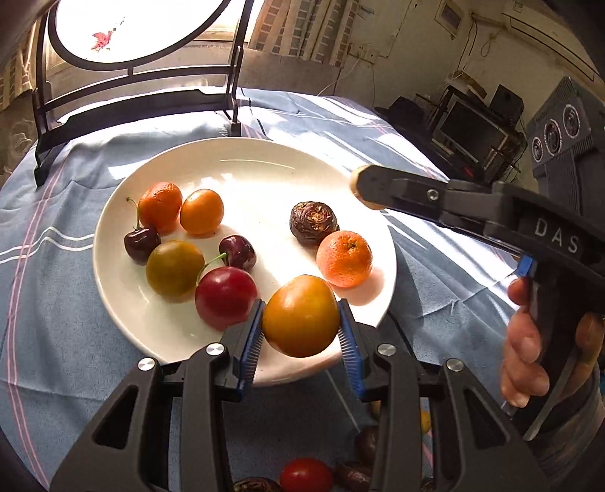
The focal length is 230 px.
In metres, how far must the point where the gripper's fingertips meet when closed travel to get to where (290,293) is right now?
0.029

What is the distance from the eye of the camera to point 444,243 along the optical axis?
290 millimetres

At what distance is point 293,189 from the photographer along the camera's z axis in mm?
254

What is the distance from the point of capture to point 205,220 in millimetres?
171

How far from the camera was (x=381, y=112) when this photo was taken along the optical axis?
1.090 m

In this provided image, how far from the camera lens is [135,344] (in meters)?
0.096

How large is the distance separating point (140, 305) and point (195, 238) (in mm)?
76

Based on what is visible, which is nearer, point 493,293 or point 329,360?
point 329,360

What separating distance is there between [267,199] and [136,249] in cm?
13.8

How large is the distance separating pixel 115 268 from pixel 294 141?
326mm

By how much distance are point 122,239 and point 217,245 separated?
8.5cm

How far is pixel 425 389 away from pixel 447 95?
174.9cm

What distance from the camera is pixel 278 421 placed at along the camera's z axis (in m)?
0.120

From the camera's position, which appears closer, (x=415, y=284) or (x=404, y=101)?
(x=415, y=284)

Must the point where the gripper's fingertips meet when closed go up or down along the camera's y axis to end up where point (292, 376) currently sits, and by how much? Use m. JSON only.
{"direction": "down", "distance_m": 0.034}

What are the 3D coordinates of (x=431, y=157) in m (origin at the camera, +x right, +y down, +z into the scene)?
(0.623, -0.432, 0.917)

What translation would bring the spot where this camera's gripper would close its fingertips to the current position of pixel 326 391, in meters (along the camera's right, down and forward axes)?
(0.019, 0.065, 0.011)

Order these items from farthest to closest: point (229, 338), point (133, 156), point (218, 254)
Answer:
point (133, 156) → point (218, 254) → point (229, 338)

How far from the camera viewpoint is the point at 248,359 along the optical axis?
79 mm

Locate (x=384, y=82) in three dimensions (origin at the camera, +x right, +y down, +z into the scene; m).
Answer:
(0.498, -0.982, 1.050)

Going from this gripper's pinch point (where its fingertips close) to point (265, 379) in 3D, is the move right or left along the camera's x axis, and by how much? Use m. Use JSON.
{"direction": "left", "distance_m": 0.018}

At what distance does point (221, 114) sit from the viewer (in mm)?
377

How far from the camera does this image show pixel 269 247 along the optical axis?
7.82 inches

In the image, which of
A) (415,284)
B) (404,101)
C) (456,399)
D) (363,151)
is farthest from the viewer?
(404,101)

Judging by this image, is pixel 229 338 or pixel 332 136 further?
pixel 332 136

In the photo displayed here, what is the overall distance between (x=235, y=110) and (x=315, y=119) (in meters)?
0.221

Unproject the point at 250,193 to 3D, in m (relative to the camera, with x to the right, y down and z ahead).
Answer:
(-0.051, -0.058, 0.235)
